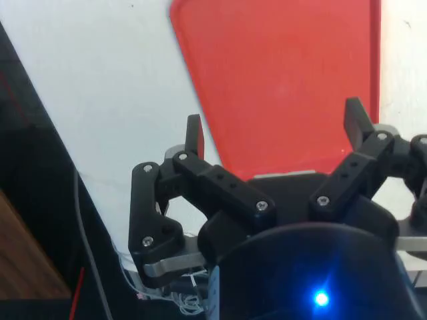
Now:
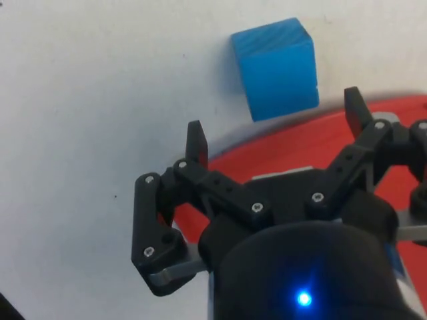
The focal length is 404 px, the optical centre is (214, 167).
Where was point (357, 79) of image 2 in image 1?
out of view
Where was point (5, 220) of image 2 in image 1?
[47, 13]
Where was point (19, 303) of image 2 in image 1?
[46, 95]
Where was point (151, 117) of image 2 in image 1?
out of view
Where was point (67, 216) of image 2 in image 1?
[93, 17]
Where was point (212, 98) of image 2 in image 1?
out of view
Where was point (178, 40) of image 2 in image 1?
out of view
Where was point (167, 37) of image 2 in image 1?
out of view
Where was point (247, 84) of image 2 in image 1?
out of view
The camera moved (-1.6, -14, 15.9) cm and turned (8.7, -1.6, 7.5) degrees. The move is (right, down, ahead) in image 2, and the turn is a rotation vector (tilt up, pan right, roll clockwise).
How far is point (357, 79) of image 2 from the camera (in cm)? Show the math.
In image 1: out of view, so can't triangulate
Estimated depth ≈ 33.0 cm
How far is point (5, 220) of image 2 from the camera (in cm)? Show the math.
In image 1: (47, 13)
Lens distortion: small
With the camera's turn undone = (47, 13) rotated by (-8.7, 1.6, -7.5) degrees = (53, 102)
Parallax in y = 102 − 220 = -118 px
Pixels from centre = 102 − 167 = -65 px
Depth = (focal length × move down − pixels from centre × move ahead) ÷ parallax = (404 × (-14) − (-65) × 15.9) ÷ (-118) = (-5656 − (-1033.5)) ÷ (-118) = -4622.5 ÷ (-118) = 39.2 cm
